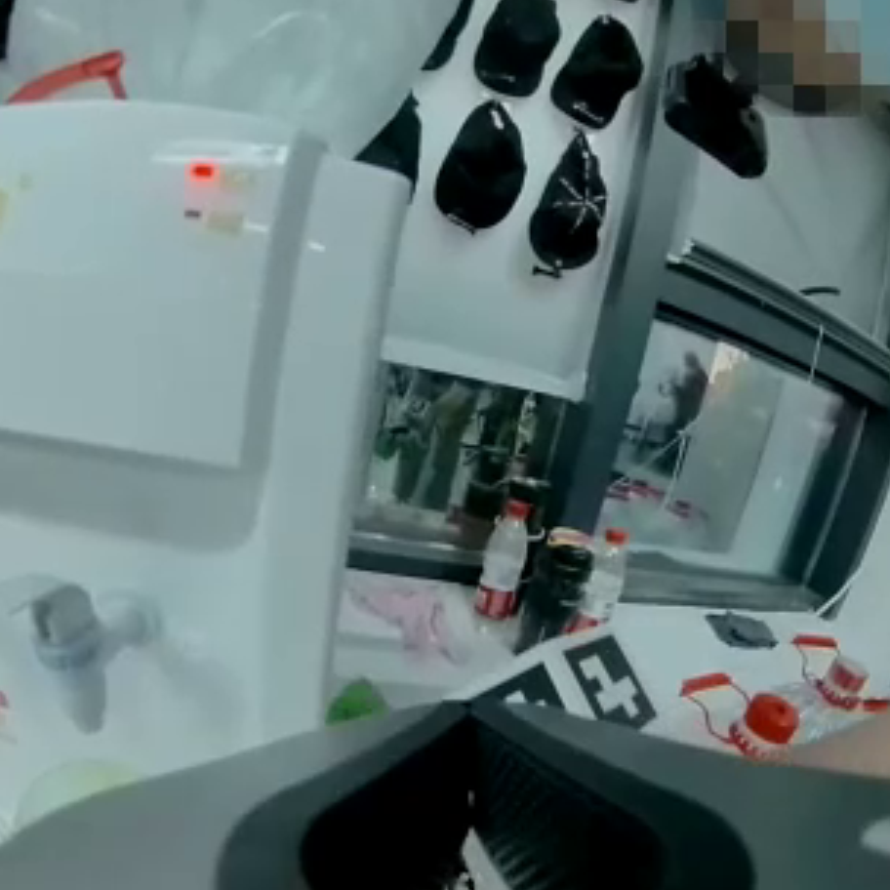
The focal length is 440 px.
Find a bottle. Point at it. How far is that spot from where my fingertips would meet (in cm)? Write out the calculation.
Where the fingertips would meet: at (492, 687), depth ≈ 11.0 cm
Bottle: at (502, 578), depth ≈ 68.9 cm
Forward = object depth - fingertip depth = 68.9 - 11.0 = 57.9 cm
Right of the fingertips ≈ 5.5 cm
Down from the fingertips ≈ 9.5 cm
Total distance = √(forward² + right² + down²) = √(57.9² + 5.5² + 9.5²) = 58.9 cm
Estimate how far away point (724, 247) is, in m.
0.732
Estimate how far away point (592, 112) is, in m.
0.650
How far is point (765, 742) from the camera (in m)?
0.407
